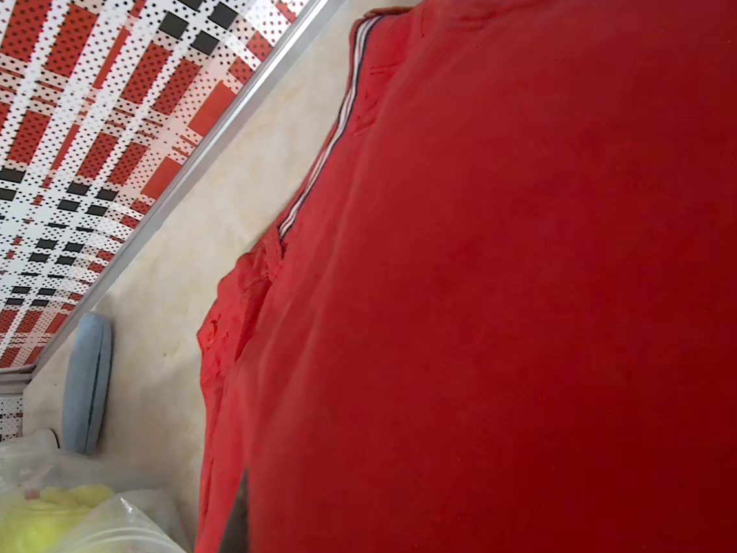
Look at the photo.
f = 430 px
Can you tell how far the spot at pixel (175, 371) is from the camera (cm)? Roughly is fine. Write numbers in words. Forty centimetres
For this image, is the spot at pixel (59, 284) less than 100 centimetres away from the camera? Write 1 for yes and 0 for no. 1
Checking: how far is the spot at pixel (291, 105) from my camera right now (cm)? Roughly is fine. Write numbers in words. Thirty-five centimetres
Can you tell how far the spot at pixel (196, 334) is from the camera (cm)? Roughly is fine. Write numbers in words. Thirty-nine centimetres
